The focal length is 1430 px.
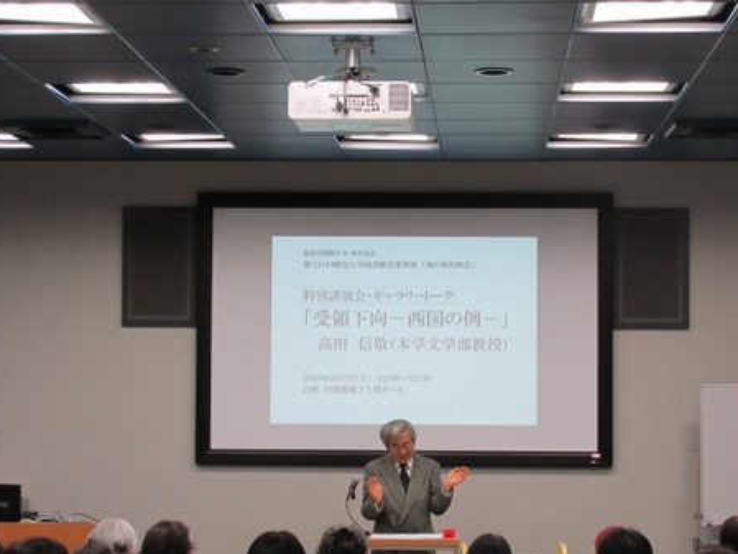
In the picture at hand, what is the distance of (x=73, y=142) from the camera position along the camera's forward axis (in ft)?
35.2

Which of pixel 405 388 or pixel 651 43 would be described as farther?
pixel 405 388

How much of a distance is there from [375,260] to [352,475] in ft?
5.62

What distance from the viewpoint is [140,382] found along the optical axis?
1157cm

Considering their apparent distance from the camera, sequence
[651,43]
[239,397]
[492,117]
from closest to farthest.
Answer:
[651,43]
[492,117]
[239,397]

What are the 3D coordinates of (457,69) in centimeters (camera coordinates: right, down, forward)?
(51, -119, 825)

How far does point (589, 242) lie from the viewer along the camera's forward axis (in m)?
11.2

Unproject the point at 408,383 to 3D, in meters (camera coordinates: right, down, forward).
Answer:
(0.31, 0.84, 11.23)

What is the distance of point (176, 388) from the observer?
1153cm

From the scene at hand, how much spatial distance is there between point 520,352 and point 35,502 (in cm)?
407

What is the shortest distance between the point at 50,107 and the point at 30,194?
241 cm

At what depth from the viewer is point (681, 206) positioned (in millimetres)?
11334

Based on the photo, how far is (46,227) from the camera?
11785 millimetres

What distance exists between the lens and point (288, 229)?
1143cm

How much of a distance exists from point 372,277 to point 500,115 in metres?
2.23

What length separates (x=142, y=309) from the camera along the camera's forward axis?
38.0ft

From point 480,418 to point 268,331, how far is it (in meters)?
1.81

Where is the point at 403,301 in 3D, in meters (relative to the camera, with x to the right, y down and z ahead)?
(0.27, 0.20, 11.29)

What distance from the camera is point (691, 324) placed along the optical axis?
1126cm

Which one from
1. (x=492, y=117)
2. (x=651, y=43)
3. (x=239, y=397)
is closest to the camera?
(x=651, y=43)

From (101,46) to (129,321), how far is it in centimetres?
414

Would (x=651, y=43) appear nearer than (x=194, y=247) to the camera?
Yes
